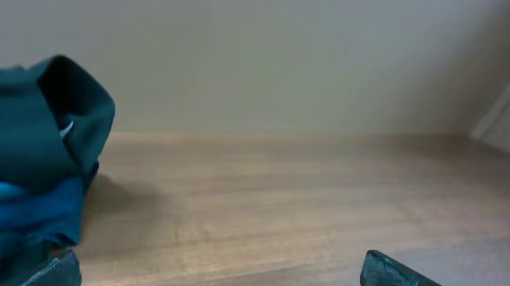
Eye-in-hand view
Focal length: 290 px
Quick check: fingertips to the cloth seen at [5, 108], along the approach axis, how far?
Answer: 0.182 metres
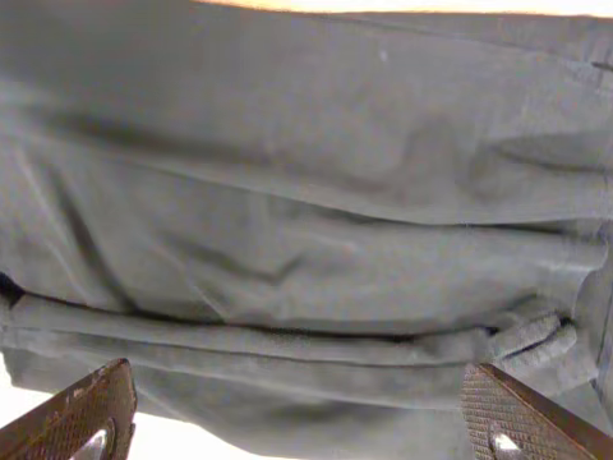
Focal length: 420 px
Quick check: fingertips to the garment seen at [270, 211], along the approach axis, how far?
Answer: 0.173 metres
